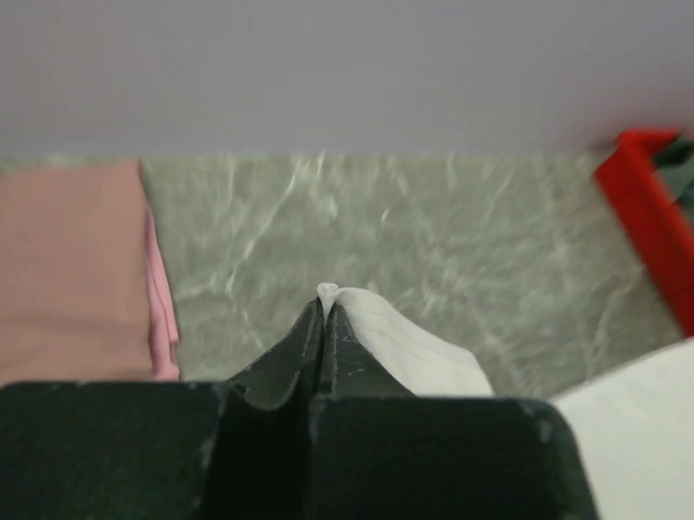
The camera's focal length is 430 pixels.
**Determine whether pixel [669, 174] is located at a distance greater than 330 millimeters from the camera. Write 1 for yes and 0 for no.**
1

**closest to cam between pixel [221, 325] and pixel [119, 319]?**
pixel [119, 319]

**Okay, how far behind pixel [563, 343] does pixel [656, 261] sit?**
about 75 millimeters

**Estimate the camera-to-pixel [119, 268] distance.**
about 334 millimeters

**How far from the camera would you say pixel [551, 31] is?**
about 416 millimeters

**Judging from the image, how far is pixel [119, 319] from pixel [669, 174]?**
about 676 millimeters

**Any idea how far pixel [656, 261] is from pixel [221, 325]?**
about 550 millimeters

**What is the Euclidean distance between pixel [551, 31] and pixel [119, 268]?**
about 456 millimeters

